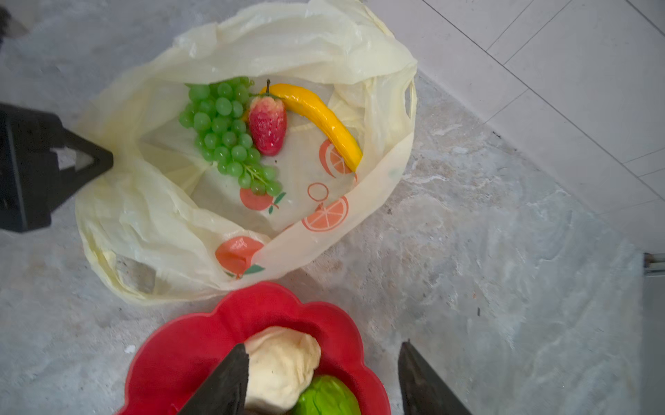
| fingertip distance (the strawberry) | 27.7 cm |
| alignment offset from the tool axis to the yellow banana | right: 0.8 cm, up: 6.6 cm |
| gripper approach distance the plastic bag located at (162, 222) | 13.1 cm |
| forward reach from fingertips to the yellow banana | 30.7 cm |
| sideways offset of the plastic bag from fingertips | left: 14.2 cm |
